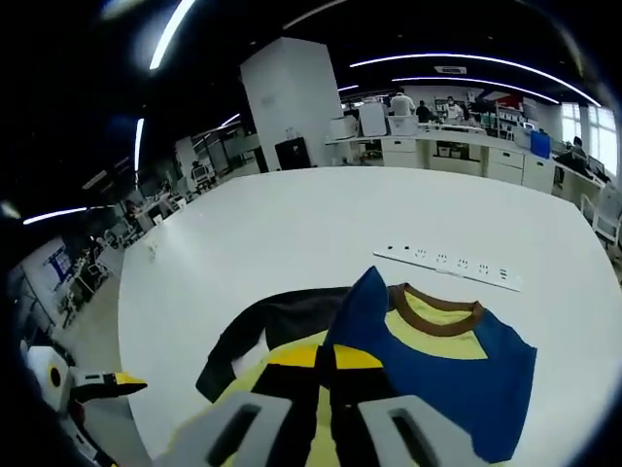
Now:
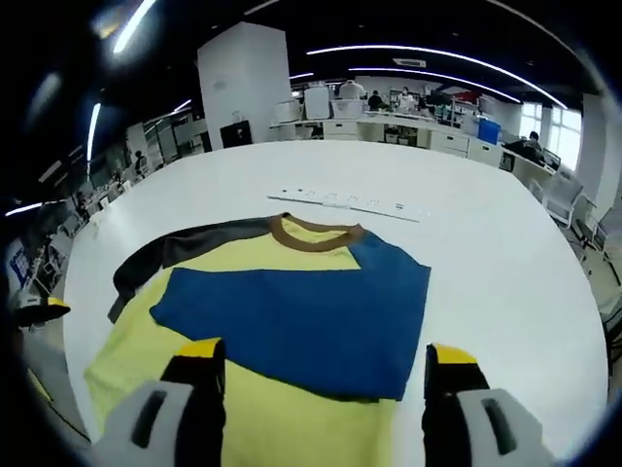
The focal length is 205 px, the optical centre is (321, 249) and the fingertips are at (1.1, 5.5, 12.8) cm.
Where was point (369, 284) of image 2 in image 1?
[493, 375]
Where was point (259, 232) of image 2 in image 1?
[382, 307]
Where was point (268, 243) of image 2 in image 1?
[395, 322]
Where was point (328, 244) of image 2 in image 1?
[456, 328]
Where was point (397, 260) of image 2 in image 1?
[511, 343]
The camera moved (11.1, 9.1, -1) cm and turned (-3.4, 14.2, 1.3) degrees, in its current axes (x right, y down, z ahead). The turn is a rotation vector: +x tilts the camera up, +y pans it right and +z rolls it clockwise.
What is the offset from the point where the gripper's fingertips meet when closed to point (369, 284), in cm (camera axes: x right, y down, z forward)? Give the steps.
Same point in image 1: (493, 375)
Lens distortion: too large to triangulate
Depth ~ 20.6 cm
Right of the camera ~ 5.0 cm
Down from the camera ~ 3.6 cm
From the fingertips = (right, down, depth) - fingertips = (5.0, 3.6, 20.6) - (1.1, 5.5, 12.8) = (3.9, -1.9, 7.8) cm
Would the fingertips close on that exact spot? no
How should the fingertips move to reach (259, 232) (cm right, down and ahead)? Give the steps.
Same point in image 1: (382, 307)
Lens distortion: too large to triangulate
Depth ~ 30.0 cm
Right of the camera ~ -9.4 cm
Down from the camera ~ -2.6 cm
From the fingertips = (right, down, depth) - fingertips = (-9.4, -2.6, 30.0) - (1.1, 5.5, 12.8) = (-10.5, -8.1, 17.2) cm
Would the fingertips close on that exact spot? no
